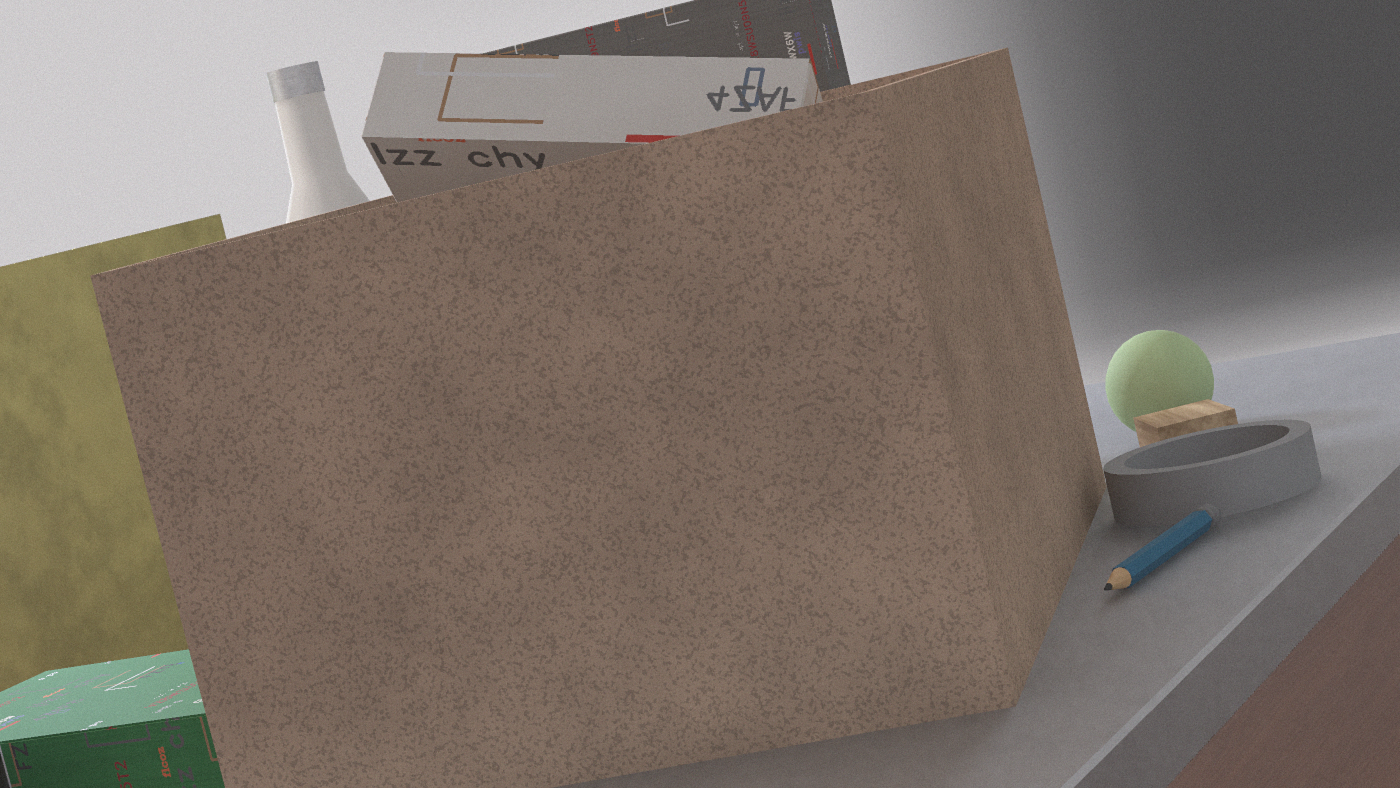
The ball at (1157,375) vs the pencil at (1163,547): is the first one farther from the camera?
Answer:
Yes
Which is the far one, the spot at (1063,497) or the spot at (243,276)? Answer in a sentence.
Answer:
Of the spot at (1063,497) and the spot at (243,276), the camera is farther from the spot at (1063,497).
Kindly provide the distance between the ball at (1157,375) and the pencil at (1163,547). (Unit: inches) Roughly is fine. Answer in a sentence.
Answer:
The real-world distance between the ball at (1157,375) and the pencil at (1163,547) is approximately 12 inches.
